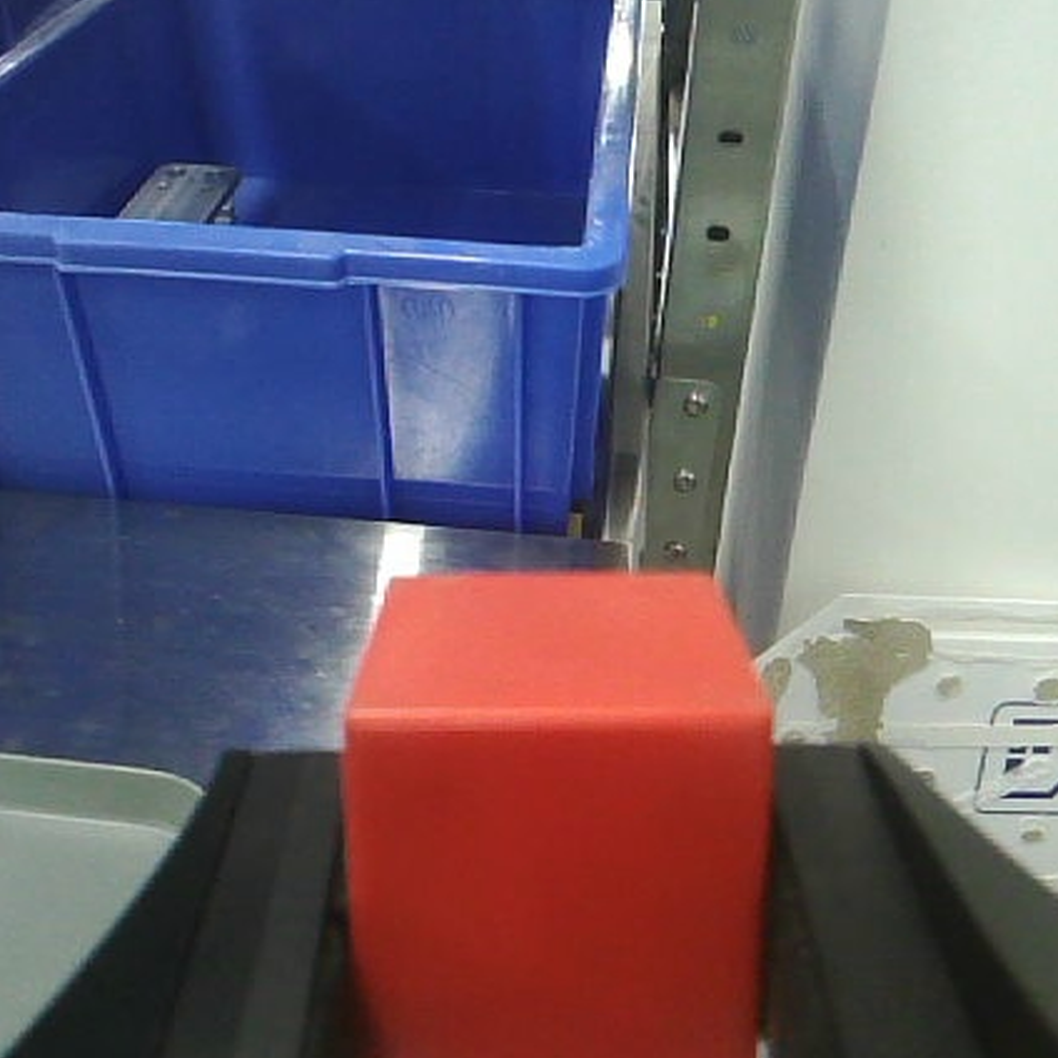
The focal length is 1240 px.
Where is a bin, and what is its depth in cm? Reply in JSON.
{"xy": [373, 350], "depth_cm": 54.3}
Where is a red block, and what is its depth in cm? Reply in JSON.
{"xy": [557, 762], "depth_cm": 9.0}
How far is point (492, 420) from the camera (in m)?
0.562
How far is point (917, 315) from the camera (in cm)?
75.0
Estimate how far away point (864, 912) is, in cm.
8.9
